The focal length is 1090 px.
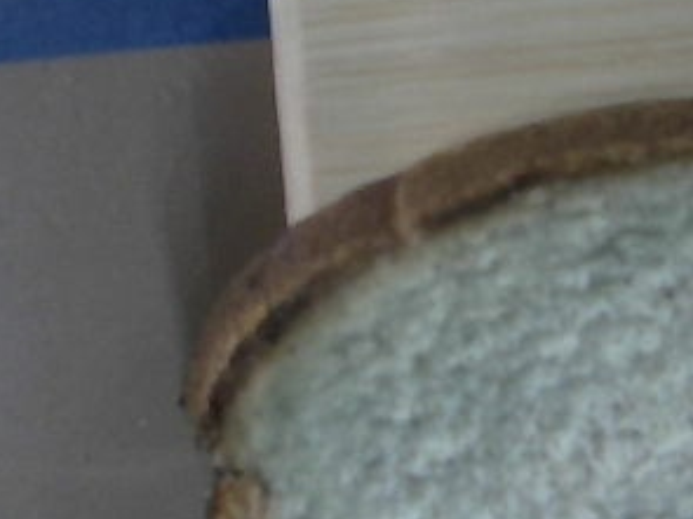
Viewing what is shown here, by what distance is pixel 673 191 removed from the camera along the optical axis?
0.12 metres

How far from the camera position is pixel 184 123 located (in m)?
0.14

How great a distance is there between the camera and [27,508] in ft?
0.54

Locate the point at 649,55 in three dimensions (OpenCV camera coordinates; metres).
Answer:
(0.038, -0.026, 0.137)

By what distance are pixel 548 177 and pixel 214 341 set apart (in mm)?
52

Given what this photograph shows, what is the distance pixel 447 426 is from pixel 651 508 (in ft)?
0.10

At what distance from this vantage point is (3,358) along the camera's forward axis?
155 millimetres

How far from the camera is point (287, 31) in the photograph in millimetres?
133

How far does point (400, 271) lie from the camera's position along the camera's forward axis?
0.12m

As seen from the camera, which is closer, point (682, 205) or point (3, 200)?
point (682, 205)

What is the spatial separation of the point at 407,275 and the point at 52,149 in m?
0.05

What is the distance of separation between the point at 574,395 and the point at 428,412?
0.058ft

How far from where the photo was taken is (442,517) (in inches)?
5.37

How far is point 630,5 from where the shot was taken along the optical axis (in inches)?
5.30

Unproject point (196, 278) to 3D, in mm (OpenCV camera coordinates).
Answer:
(-21, 3, 154)

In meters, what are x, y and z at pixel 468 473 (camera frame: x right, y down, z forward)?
(0.015, 0.026, 0.134)

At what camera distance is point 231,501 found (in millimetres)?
132
